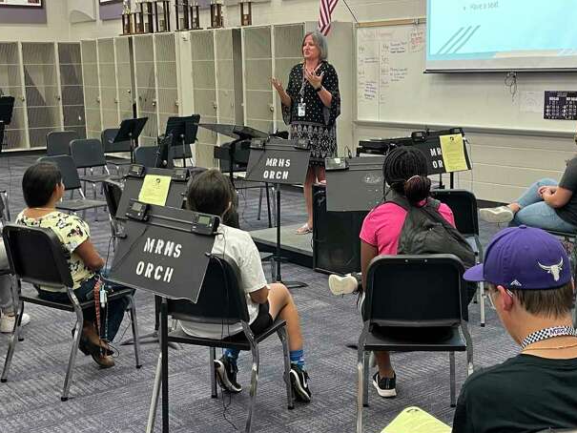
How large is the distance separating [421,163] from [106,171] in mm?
6041

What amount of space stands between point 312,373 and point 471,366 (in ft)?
3.06

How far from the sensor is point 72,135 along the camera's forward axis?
11455 mm

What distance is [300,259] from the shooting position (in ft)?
19.7

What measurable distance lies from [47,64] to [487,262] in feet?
43.2

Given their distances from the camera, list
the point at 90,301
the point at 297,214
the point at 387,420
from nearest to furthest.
1. the point at 387,420
2. the point at 90,301
3. the point at 297,214

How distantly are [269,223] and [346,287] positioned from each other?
12.7ft

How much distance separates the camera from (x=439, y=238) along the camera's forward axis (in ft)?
10.9

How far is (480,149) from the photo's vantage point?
298 inches

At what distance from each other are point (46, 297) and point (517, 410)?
2845 mm

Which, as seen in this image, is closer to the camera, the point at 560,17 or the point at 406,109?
the point at 560,17

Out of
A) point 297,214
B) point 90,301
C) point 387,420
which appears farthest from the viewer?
point 297,214

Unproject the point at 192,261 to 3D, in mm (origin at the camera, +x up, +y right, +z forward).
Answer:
(-136, -287, 2407)

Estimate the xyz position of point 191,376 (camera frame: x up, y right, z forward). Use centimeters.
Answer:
(-78, -47, 393)

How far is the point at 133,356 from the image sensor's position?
13.9 ft

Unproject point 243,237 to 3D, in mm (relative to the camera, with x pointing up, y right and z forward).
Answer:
(-82, -176, 3177)

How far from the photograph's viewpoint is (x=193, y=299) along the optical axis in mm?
2366

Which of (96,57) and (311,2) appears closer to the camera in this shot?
(311,2)

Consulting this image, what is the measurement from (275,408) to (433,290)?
0.94m

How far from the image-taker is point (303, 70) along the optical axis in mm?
6437

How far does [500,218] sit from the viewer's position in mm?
4511

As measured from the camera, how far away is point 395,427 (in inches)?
77.7

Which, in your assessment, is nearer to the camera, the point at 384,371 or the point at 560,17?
the point at 384,371
